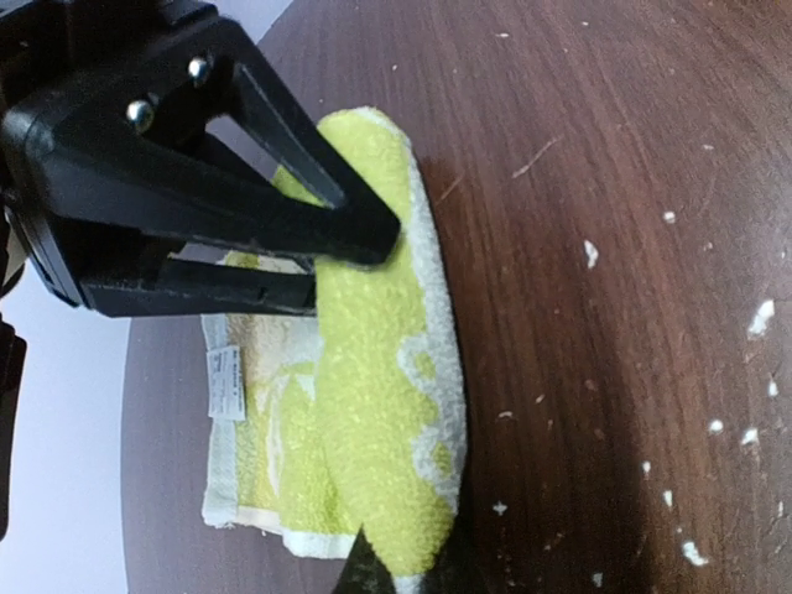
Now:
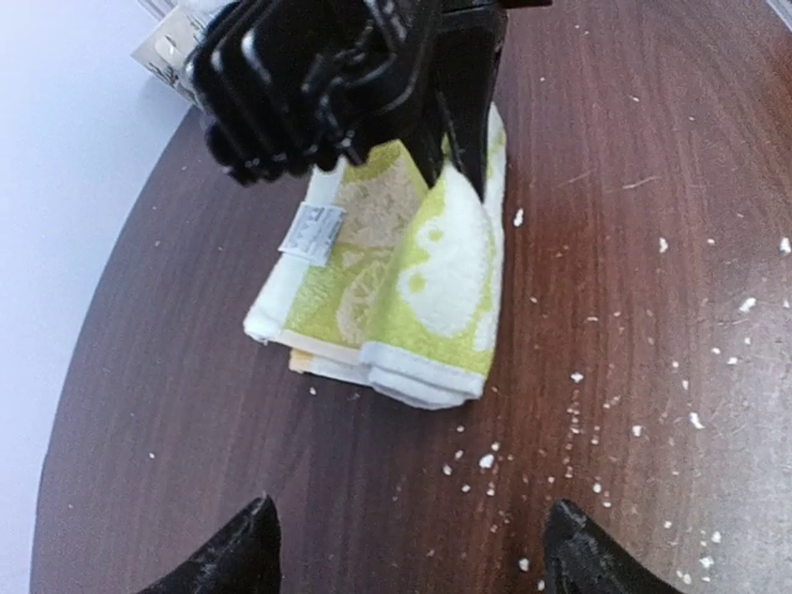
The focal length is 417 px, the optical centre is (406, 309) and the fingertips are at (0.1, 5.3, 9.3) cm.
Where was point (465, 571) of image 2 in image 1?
out of view
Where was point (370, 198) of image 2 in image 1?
[256, 319]
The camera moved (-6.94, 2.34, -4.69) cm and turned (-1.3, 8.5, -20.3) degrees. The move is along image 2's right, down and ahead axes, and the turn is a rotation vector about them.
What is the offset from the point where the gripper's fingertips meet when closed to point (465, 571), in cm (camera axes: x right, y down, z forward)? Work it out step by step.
Same point in image 1: out of view, so can't triangulate
Estimated depth ≈ 12.8 cm
Right of the camera ≈ 2.1 cm
Down from the camera ≈ 9.3 cm
Offset = (right, down, depth) − fingertips = (2.1, 9.3, 12.8) − (0.1, 5.3, 9.3) = (2.0, 4.0, 3.5) cm
Between the fingers? no
